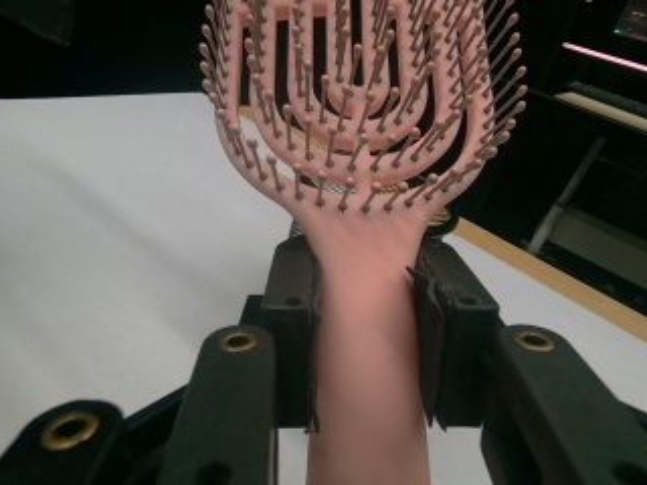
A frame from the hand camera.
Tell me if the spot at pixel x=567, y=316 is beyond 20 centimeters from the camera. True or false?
true

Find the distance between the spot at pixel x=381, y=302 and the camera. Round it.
9 centimeters

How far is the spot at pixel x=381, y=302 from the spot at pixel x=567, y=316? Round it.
35 centimeters

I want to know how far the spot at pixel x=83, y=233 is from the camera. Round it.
29 centimeters

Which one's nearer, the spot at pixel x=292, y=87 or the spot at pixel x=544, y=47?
the spot at pixel x=292, y=87

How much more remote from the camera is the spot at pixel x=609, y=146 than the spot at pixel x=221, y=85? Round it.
134 centimeters

